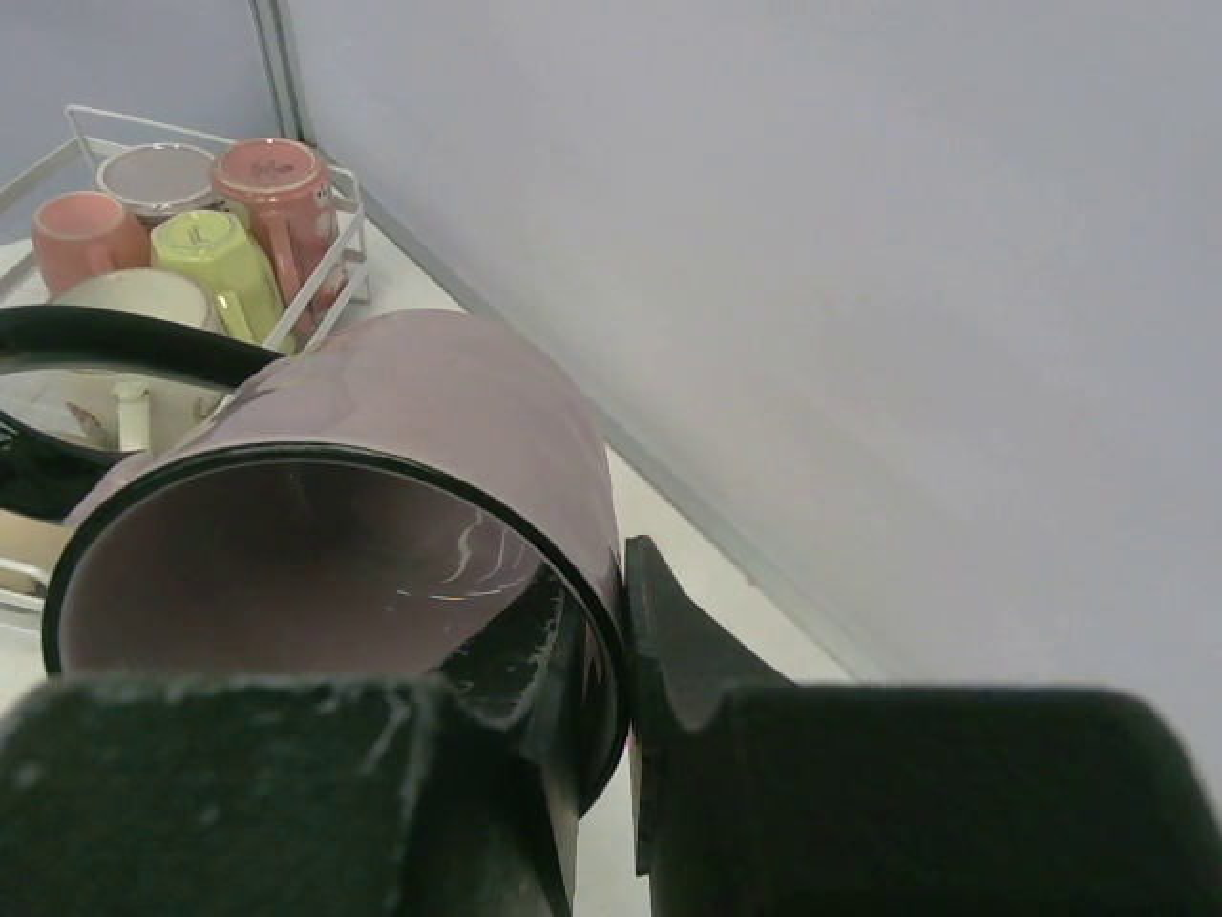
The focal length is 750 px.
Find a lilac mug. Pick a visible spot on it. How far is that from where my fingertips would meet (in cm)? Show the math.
Where the fingertips would meet: pixel (606, 552), depth ≈ 14.9 cm
Lilac mug: pixel (333, 507), depth ≈ 16.4 cm
Forward = object depth - fingertip depth = 16.4 - 14.9 = 1.5 cm
Right of the fingertips ≈ -6.1 cm
Down from the fingertips ≈ -0.8 cm
Total distance = √(forward² + right² + down²) = √(1.5² + (-6.1)² + (-0.8)²) = 6.3 cm
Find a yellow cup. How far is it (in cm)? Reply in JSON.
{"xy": [205, 247], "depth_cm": 50.7}
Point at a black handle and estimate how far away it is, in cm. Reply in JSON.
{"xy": [48, 472], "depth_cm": 10.7}
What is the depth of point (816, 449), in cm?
50.9
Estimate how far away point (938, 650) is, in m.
0.51
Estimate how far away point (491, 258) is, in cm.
71.4
